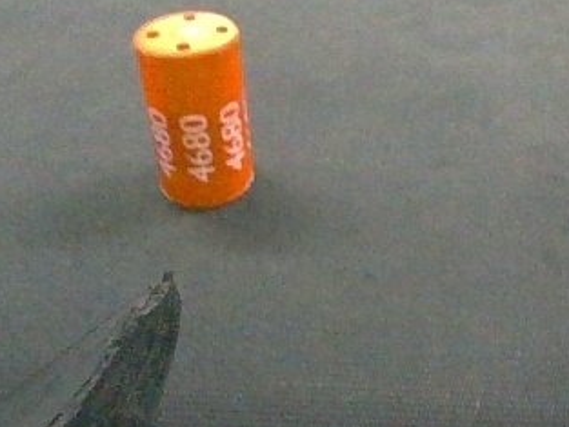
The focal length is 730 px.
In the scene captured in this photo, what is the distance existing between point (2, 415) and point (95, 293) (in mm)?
235

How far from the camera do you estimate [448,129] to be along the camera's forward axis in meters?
0.399

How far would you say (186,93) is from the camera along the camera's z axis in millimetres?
315

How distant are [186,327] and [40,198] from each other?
118 millimetres

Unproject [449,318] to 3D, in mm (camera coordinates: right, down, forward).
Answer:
(65, 41, 285)

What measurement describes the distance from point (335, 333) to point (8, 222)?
0.164 meters

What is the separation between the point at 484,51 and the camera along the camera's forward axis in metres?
0.489

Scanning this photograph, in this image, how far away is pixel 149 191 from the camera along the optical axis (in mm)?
366

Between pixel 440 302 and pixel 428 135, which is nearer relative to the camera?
pixel 440 302

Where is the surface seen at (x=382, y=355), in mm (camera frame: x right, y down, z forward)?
(37, 53, 275)

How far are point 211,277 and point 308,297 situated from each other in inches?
1.67

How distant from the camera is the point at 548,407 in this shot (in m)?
0.254

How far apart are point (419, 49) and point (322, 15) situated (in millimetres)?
97

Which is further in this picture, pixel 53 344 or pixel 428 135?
pixel 428 135

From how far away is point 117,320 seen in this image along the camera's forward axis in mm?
96

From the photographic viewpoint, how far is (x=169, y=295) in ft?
0.343

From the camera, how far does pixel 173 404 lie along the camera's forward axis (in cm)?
26.9

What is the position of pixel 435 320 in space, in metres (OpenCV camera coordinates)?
(0.059, 0.042, 0.285)

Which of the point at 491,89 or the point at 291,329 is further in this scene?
the point at 491,89

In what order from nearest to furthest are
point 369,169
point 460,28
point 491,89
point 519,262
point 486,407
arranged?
point 486,407, point 519,262, point 369,169, point 491,89, point 460,28

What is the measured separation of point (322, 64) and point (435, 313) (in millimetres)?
238

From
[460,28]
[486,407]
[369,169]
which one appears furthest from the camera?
[460,28]

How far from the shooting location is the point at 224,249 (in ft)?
1.071
